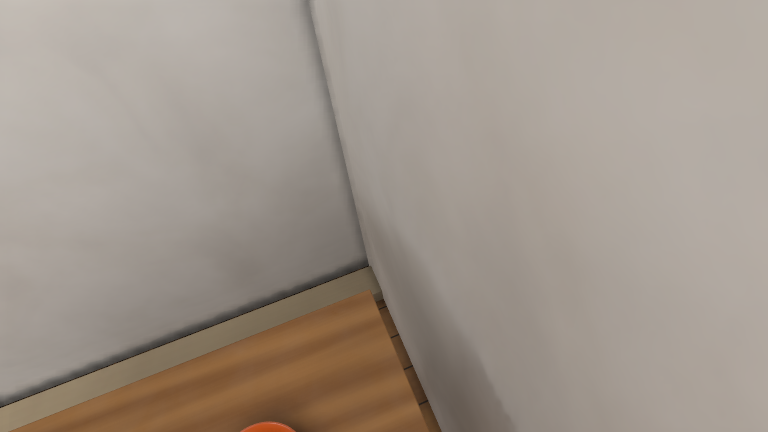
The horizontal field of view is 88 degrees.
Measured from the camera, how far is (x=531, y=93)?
0.681ft

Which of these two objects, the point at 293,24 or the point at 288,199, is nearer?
the point at 293,24

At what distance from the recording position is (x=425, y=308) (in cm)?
70.2

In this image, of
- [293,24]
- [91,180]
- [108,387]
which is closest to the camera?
[293,24]

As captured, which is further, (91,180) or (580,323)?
(91,180)

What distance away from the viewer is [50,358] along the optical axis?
3.933ft

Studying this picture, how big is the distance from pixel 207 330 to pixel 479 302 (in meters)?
1.17

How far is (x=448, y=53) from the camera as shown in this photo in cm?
28.1

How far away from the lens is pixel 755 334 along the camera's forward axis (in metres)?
0.14

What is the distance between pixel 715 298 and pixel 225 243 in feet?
3.72

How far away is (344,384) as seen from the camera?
0.46 m

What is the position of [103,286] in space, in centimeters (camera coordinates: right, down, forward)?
(-75.7, 19.0, 107.2)

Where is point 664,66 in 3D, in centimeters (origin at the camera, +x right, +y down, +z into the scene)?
(9.5, -5.1, 13.4)

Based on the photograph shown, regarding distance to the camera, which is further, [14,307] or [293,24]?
[14,307]

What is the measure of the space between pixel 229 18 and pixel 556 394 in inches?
30.34

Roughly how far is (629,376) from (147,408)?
502mm

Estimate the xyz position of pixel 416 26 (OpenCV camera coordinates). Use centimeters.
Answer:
(2.6, -15.1, 31.7)

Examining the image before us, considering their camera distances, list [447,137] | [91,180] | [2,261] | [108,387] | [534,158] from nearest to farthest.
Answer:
1. [534,158]
2. [447,137]
3. [91,180]
4. [2,261]
5. [108,387]

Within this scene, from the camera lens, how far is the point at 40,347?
1.15 metres

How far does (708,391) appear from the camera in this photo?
16.5 centimetres

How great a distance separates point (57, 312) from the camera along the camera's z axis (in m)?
1.08

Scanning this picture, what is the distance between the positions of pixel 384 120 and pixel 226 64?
441mm

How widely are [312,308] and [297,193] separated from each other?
0.44m
